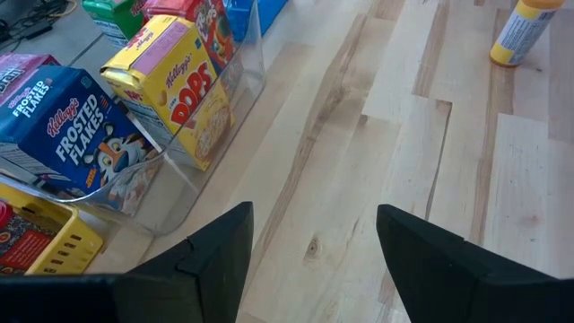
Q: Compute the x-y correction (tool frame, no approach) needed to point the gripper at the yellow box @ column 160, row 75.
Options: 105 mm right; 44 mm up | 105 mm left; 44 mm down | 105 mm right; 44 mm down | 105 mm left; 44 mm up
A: 105 mm left; 44 mm up
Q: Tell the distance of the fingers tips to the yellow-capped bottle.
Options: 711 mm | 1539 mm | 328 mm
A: 328 mm
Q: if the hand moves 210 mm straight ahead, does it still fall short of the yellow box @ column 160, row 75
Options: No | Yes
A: No
